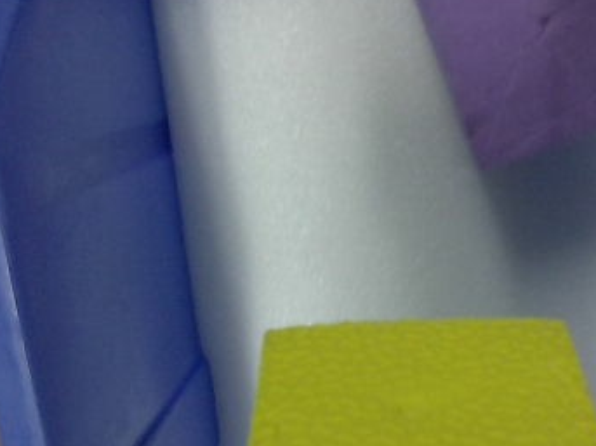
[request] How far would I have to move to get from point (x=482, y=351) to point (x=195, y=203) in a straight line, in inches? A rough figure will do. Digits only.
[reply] 6
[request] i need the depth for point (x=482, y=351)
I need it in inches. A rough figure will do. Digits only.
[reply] 6
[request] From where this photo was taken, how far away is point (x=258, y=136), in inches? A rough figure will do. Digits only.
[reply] 11
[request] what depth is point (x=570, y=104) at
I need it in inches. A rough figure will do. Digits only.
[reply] 8
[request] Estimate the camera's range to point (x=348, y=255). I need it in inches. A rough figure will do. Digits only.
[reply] 11
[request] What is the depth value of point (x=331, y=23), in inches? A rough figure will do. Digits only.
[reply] 10
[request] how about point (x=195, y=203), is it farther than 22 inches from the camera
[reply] nope
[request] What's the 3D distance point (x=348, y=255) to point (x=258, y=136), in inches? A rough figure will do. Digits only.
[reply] 2
